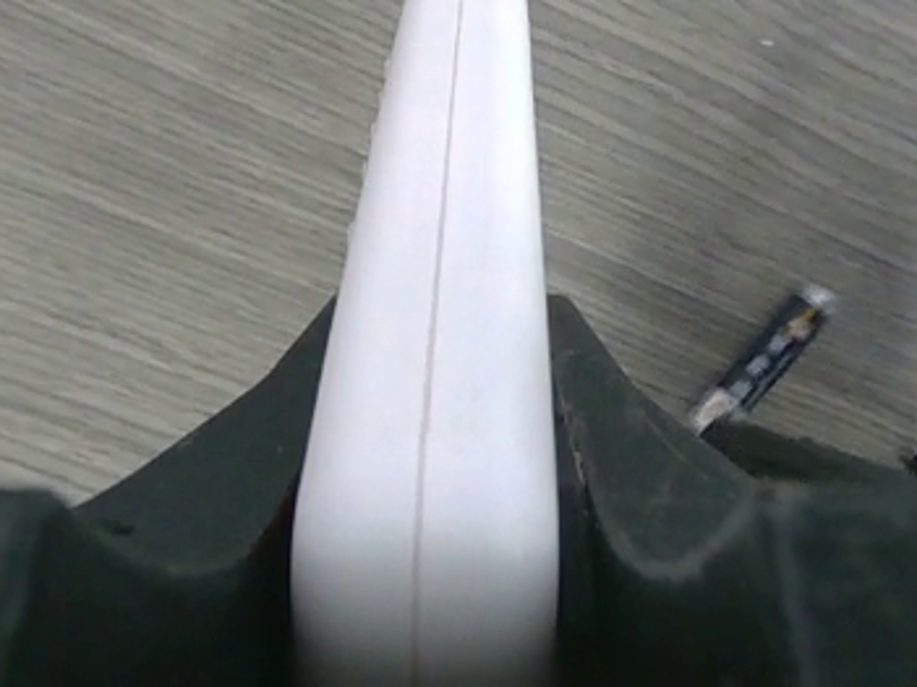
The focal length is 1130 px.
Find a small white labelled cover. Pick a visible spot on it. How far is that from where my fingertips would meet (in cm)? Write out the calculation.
Where the fingertips would meet: at (440, 325), depth ≈ 14.9 cm
Small white labelled cover: at (421, 586), depth ≈ 7.1 cm
Ahead = object depth − fingertip depth = 7.1 − 14.9 = -7.8 cm
Right of the fingertips ≈ 0.0 cm
Down from the fingertips ≈ 0.7 cm
Straight-line distance = √(ahead² + right² + down²) = √((-7.8)² + 0.0² + 0.7²) = 7.8 cm
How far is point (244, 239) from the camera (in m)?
0.23
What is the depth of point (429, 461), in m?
0.08
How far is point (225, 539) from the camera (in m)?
0.07
